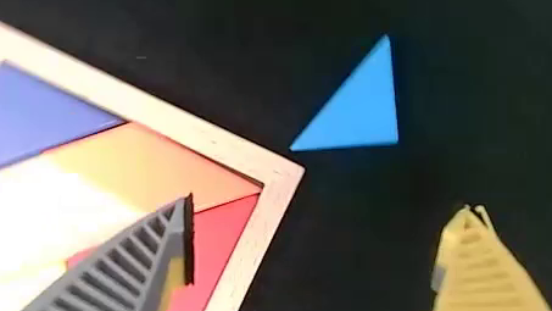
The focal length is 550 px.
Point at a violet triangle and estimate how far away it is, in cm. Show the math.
Position in the image: (15, 123)
Endpoints: (3, 64), (36, 154)
Span in the image = √((36 − 3)² + (154 − 64)²) = 96 px
Physical span ≈ 3.4 cm
Distance = focal length × physical span / span in the image = 550 × 3.4 / 96 = 19.5 cm
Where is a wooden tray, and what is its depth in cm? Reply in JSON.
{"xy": [149, 111], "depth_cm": 18.7}
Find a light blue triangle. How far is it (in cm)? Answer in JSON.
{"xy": [356, 104], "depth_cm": 18.4}
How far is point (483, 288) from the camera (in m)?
0.099
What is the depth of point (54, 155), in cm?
19.4
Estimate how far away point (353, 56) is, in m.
0.184
